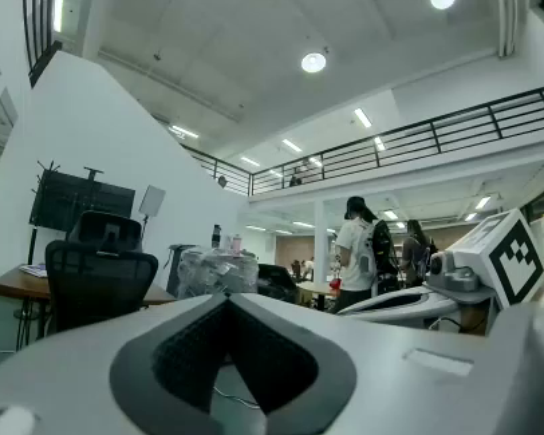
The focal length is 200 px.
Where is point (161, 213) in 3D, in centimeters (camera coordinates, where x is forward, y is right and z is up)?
(263.4, -159.2, 3.4)

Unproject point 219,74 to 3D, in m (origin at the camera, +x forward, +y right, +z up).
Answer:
(4.913, -1.407, 4.232)

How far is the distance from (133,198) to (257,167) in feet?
27.020

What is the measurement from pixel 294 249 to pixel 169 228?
6149mm

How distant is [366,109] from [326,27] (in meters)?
2.989

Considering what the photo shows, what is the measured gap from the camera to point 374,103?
5.564 m

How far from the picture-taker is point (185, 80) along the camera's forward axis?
500.0cm

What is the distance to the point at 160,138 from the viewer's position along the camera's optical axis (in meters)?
2.709

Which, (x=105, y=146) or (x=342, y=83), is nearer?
(x=105, y=146)

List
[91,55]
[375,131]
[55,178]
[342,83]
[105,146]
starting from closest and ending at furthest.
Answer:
[55,178] → [105,146] → [91,55] → [342,83] → [375,131]

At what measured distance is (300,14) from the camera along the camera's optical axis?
3.254 m

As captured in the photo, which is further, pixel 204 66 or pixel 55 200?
pixel 204 66

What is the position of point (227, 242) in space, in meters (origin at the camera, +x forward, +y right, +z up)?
(1.977, -0.441, -0.260)

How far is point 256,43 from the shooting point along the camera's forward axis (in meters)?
4.012

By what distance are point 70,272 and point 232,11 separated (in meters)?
5.506

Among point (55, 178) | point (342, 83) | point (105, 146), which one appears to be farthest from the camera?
point (342, 83)

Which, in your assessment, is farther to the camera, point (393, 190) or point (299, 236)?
point (299, 236)

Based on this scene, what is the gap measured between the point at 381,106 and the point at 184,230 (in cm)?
668.1

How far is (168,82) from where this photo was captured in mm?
4842

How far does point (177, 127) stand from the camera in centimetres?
685.7

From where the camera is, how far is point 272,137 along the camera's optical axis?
709.5cm

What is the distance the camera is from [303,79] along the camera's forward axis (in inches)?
201.14

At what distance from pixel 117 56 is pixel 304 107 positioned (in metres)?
6.029
